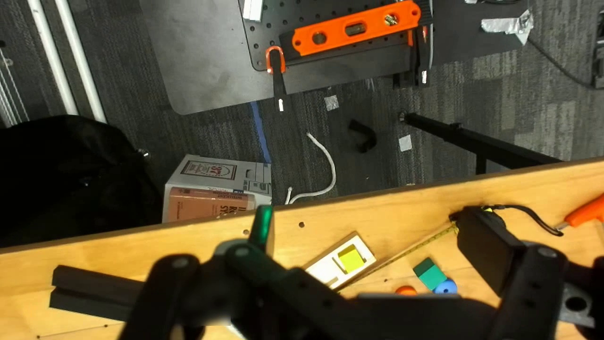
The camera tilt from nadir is 18°.
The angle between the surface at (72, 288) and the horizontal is 6°.
